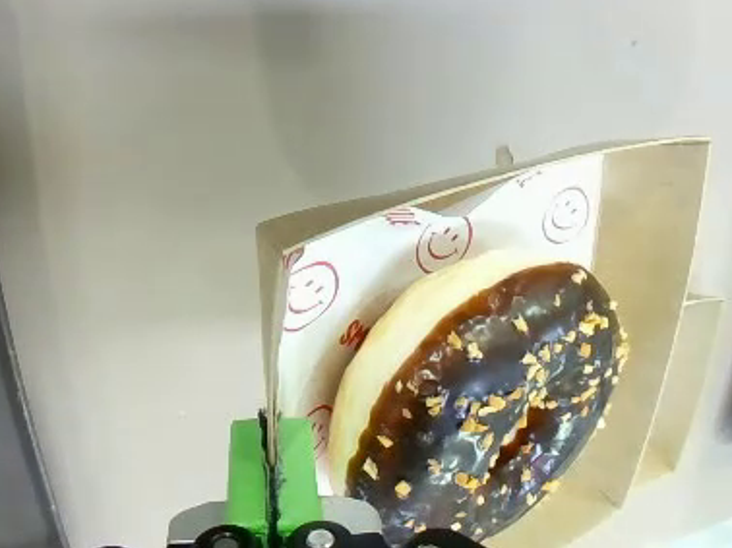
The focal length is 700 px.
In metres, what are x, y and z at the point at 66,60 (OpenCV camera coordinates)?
(-0.132, -0.095, 0.283)

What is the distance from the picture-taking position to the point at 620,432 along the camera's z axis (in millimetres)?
229

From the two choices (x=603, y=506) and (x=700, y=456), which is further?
(x=700, y=456)

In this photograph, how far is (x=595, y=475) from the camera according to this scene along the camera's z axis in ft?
0.780

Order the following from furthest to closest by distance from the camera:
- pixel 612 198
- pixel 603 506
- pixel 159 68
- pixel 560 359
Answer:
pixel 159 68 → pixel 603 506 → pixel 612 198 → pixel 560 359

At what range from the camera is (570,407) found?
7.16 inches

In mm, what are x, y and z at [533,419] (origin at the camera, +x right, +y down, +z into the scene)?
(44, 38, 178)

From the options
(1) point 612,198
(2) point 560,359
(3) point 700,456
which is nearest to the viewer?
(2) point 560,359

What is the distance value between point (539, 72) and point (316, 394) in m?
0.244

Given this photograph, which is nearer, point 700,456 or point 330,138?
point 330,138

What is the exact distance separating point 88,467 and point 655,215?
0.331 m

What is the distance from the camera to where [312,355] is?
16.2 centimetres

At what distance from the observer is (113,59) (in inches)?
11.38

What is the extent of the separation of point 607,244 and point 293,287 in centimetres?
10.3

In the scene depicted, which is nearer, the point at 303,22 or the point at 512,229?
the point at 512,229

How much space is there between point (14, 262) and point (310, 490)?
25.9 centimetres

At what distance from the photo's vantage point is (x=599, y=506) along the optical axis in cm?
23.5

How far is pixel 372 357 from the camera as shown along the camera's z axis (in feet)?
0.537

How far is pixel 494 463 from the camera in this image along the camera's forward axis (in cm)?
17.6

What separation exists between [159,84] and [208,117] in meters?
0.027

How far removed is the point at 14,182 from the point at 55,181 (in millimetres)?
20

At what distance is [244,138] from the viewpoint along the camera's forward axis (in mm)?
321

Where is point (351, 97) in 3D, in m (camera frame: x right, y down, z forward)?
(-0.006, -0.084, 0.327)
